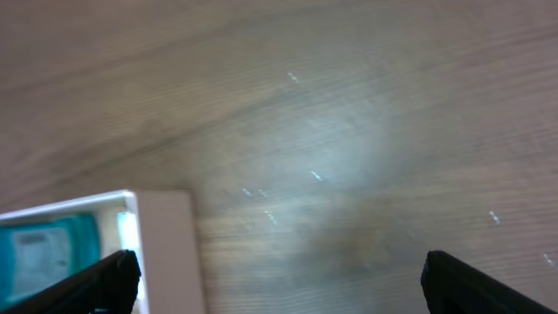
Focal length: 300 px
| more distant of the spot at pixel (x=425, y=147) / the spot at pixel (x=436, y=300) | the spot at pixel (x=425, y=147) |
